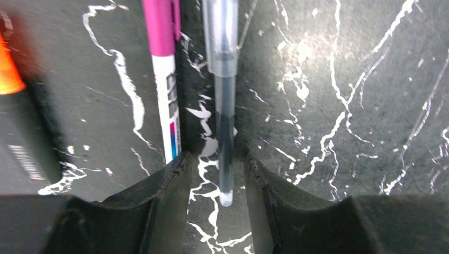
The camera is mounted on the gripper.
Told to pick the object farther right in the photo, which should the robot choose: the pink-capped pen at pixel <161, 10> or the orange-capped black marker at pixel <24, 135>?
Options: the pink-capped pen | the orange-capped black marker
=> the pink-capped pen
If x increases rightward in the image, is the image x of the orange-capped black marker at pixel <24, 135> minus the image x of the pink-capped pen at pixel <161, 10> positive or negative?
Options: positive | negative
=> negative
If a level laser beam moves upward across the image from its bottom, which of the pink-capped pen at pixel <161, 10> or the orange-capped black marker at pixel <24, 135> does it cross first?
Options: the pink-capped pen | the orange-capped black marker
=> the orange-capped black marker
